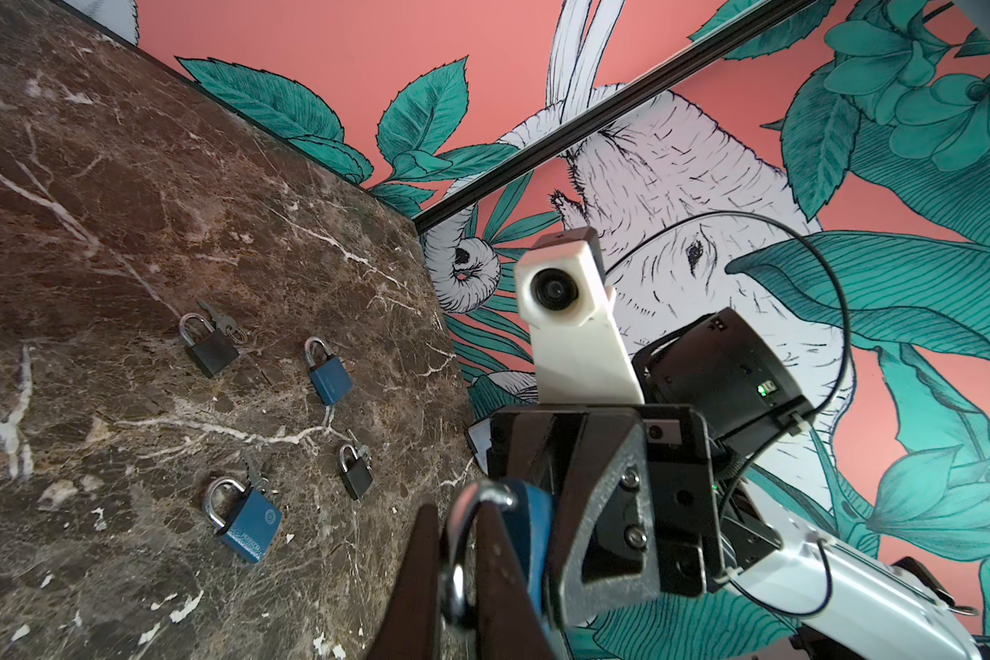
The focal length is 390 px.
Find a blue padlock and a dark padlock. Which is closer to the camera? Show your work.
Blue padlock: at (246, 531), depth ≈ 28.8 cm
Dark padlock: at (212, 353), depth ≈ 32.2 cm
Comparison: 28.8 < 32.2
Closer to the camera: blue padlock
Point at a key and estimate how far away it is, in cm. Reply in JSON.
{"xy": [223, 320], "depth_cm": 35.1}
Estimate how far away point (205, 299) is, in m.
0.35
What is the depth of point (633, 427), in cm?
15.7
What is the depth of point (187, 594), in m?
0.25
